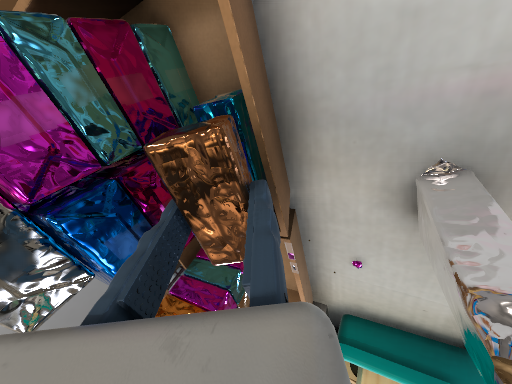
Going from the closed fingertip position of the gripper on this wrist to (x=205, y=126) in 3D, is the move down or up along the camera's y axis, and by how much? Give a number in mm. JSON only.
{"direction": "up", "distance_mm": 36}

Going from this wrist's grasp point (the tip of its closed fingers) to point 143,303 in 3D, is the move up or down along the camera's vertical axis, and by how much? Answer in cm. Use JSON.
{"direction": "down", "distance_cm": 4.8}

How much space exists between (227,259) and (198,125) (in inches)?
3.98

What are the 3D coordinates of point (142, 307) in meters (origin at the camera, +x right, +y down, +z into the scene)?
(-0.050, 0.051, 0.083)

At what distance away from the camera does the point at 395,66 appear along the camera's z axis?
0.132 meters

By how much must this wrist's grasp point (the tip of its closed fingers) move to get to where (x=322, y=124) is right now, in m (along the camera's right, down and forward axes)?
(0.063, -0.063, 0.037)

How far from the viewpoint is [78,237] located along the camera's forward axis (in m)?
0.111

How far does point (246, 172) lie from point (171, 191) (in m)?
0.049

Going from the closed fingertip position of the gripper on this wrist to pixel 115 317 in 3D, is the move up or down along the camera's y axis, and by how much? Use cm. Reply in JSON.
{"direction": "down", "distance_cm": 4.8}

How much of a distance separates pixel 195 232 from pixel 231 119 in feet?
0.262

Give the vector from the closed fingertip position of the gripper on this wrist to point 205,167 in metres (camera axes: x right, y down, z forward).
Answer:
(-0.027, -0.015, -0.030)

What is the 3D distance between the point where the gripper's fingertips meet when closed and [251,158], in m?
0.051

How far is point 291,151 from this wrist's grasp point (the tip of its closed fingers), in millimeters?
89

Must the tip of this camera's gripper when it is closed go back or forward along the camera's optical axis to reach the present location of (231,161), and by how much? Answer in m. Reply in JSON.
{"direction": "back", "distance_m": 0.033}

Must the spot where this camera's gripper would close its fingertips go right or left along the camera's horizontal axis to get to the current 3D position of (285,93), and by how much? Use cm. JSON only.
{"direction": "right", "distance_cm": 2.9}

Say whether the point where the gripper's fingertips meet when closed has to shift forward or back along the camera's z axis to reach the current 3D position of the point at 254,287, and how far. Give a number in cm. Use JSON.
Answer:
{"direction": "back", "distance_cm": 7.1}

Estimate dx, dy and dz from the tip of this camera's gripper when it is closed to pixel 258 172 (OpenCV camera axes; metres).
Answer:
(0.004, -0.021, 0.051)

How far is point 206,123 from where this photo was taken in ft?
0.343

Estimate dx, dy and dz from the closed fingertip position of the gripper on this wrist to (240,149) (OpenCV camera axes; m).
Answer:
(-0.008, -0.029, -0.013)

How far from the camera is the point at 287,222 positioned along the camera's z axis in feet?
0.635
